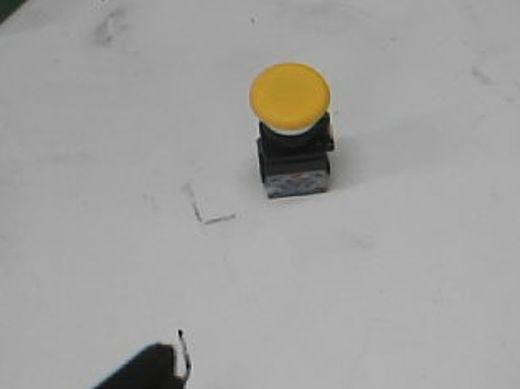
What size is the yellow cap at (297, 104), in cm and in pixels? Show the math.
True span: about 3.7 cm
Opposite edges: (264, 70), (316, 123)
Apparent span = sqrt((316 - 264)^2 + (123 - 70)^2) = 74 px
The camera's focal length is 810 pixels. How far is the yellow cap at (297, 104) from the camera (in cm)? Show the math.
Depth = focal length * true span / apparent span = 810 * 3.7 / 74 = 40.5 cm
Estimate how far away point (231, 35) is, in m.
0.49
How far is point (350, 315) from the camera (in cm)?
40.9
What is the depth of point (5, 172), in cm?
43.8
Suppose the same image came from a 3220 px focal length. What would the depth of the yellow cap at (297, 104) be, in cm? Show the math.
Depth = focal length * true span / apparent span = 3220 * 3.7 / 74 = 161.0 cm
